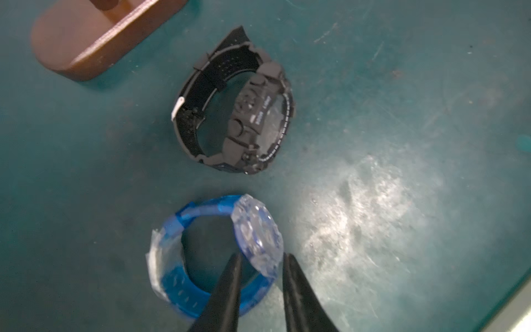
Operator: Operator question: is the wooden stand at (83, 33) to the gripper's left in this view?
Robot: yes
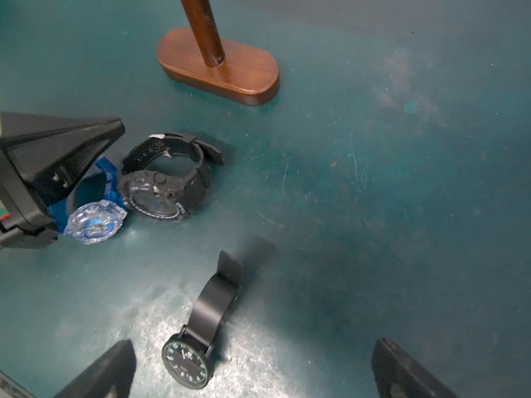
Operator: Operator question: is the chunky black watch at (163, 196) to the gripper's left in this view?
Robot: yes
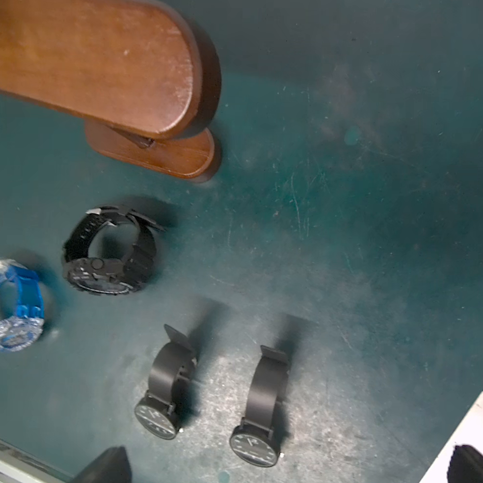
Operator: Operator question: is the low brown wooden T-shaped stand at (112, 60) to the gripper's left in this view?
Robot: yes
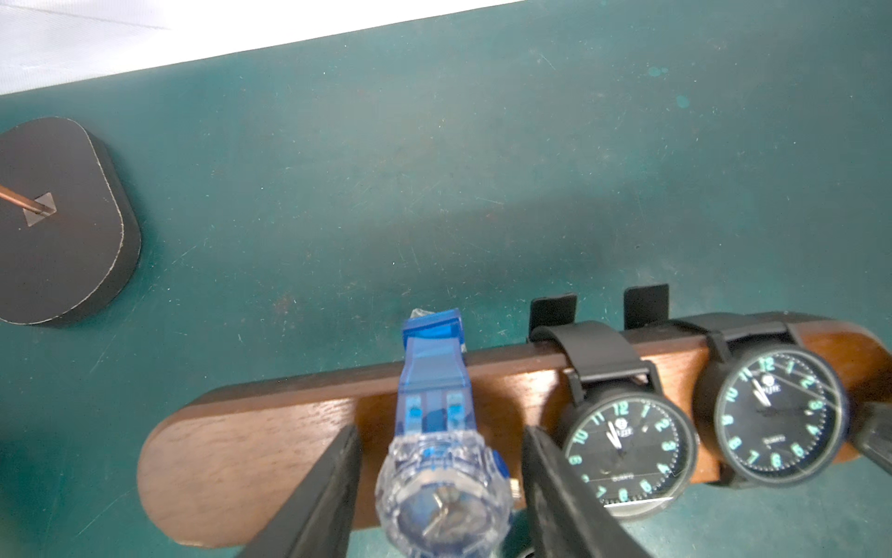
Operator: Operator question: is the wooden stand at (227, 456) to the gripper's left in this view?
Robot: yes
